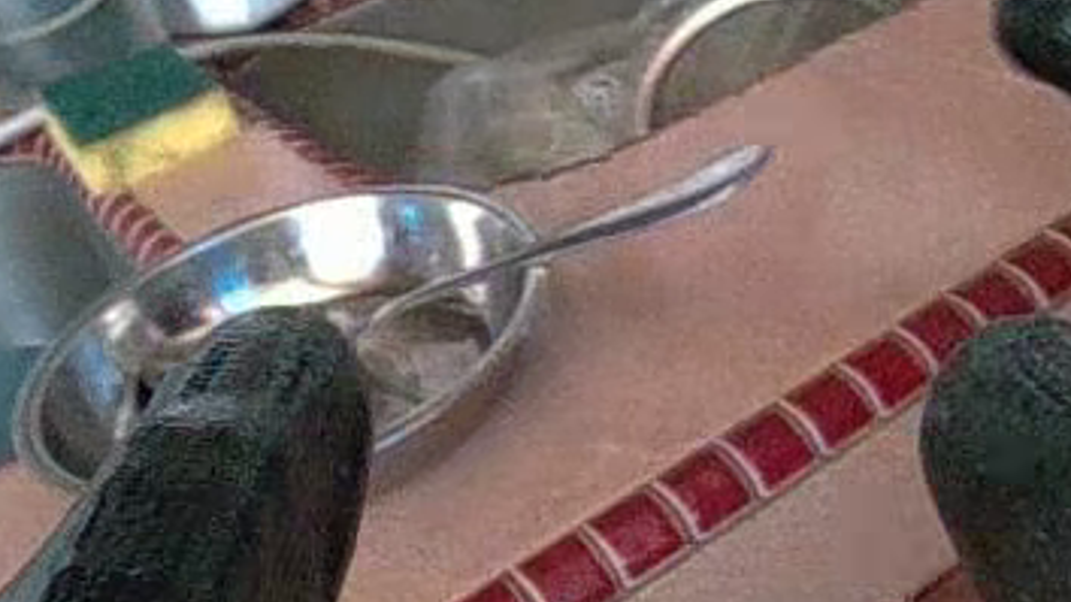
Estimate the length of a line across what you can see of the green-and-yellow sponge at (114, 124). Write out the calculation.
Real span ≈ 6.9 cm
Edges: (61, 149), (212, 79)
Apparent span = √((212 − 61)² + (149 − 79)²) = 166 px
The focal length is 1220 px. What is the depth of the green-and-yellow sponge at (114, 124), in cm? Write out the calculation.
Distance from the camera = focal length × real span ÷ apparent span = 1220 × 6.9 ÷ 166 = 50.7 cm
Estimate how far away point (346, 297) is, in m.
0.375
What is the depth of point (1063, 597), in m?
0.081
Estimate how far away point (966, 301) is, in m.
0.317
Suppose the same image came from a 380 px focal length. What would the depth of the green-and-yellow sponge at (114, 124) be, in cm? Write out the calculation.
Distance from the camera = focal length × real span ÷ apparent span = 380 × 6.9 ÷ 166 = 15.8 cm
